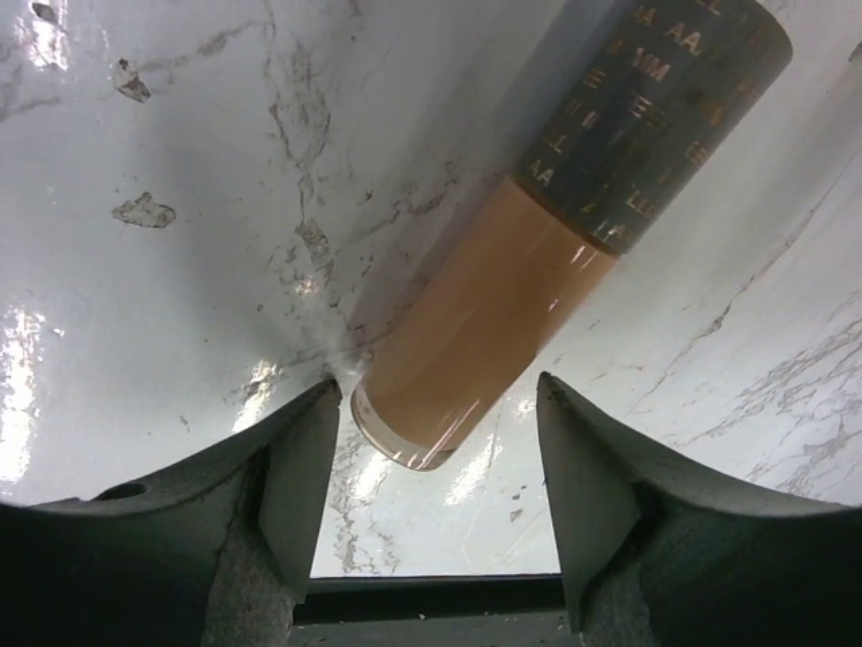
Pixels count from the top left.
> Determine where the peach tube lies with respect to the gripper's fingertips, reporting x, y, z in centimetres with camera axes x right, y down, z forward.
(0.9, -2.0, -2.9)
